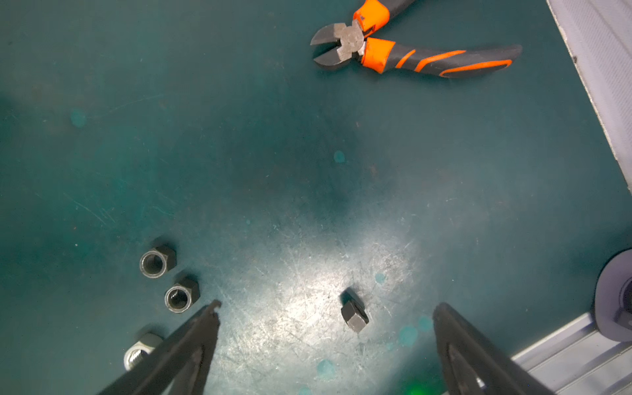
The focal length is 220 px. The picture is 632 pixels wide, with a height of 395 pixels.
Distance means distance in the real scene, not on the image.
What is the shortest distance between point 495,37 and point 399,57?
0.307 feet

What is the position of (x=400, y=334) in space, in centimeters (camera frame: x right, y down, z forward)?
(6.4, 11.7, 19.3)

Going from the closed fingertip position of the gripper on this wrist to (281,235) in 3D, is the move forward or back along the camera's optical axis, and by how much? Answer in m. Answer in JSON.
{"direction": "forward", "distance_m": 0.092}

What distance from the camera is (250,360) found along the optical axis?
19.0cm

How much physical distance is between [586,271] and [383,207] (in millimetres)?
190

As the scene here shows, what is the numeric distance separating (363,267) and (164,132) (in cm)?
19.5

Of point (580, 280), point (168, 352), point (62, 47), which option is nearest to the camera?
point (168, 352)

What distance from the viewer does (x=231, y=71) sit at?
18.1 centimetres

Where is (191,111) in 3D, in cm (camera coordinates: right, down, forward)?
(-11.0, -6.1, 18.1)

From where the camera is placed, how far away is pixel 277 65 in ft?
0.596

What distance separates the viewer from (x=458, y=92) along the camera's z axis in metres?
0.187

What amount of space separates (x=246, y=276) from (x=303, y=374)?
0.094 m

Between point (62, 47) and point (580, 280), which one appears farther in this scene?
point (580, 280)

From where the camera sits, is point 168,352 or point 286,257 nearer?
point 168,352

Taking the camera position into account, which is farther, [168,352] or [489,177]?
[489,177]

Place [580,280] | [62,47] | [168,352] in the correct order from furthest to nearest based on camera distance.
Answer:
[580,280]
[62,47]
[168,352]

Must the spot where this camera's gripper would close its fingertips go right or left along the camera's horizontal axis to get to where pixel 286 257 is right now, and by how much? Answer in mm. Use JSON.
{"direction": "left", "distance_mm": 32}

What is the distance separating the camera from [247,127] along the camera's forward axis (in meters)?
0.183

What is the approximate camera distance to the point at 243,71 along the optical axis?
18.1 cm

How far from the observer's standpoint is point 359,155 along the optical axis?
187 mm

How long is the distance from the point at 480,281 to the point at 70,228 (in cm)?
34.6

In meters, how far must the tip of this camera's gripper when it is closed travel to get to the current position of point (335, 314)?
0.108

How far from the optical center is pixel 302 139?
0.184 m

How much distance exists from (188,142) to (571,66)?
0.330m

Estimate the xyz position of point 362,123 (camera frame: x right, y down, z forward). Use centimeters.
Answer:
(3.1, -5.3, 18.6)

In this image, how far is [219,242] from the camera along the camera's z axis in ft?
0.607

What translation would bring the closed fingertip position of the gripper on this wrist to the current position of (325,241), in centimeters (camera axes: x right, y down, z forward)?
(0.0, -1.0, 9.4)
